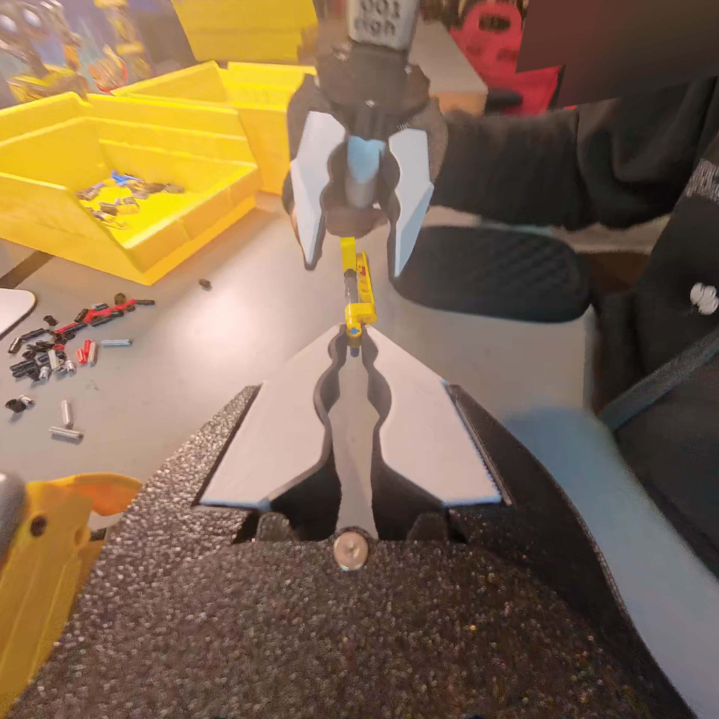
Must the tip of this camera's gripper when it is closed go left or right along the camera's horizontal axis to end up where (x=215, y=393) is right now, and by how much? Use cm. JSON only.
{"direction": "left", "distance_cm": 11.1}

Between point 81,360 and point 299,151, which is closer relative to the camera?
point 299,151

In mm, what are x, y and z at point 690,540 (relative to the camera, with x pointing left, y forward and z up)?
(-179, 163, -98)

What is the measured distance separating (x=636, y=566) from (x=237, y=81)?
0.776 metres

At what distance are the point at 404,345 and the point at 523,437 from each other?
111 mm

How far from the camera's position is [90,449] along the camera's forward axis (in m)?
0.206

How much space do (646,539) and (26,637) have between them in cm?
26.1

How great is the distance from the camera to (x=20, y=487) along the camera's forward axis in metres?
0.083

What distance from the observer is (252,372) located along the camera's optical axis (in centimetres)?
24.4

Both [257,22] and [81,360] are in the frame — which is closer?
[81,360]

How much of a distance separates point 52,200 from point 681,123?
0.501 m

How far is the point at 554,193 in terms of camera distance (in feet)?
1.077

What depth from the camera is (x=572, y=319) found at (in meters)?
0.271

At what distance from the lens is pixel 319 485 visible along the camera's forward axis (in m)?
0.069

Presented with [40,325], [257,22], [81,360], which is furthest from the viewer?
[257,22]

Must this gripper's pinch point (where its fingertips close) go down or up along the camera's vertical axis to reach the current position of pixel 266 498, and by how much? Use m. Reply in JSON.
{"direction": "down", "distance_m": 0.044}

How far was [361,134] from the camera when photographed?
0.658ft

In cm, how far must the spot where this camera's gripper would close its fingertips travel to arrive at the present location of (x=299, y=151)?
11.1

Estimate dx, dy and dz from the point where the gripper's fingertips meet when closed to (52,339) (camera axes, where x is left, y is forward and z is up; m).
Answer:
(0.272, 0.115, 0.003)

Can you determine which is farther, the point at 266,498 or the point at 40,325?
the point at 40,325

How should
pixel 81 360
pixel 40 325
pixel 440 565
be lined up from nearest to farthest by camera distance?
pixel 440 565 → pixel 81 360 → pixel 40 325

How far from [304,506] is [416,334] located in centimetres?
21.4

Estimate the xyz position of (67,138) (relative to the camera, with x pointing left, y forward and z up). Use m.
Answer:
(0.400, 0.413, 0.302)

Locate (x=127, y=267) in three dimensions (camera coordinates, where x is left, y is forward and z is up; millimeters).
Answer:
(226, 294, 90)

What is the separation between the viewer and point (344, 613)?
4.5cm

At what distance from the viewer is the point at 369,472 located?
19.3cm
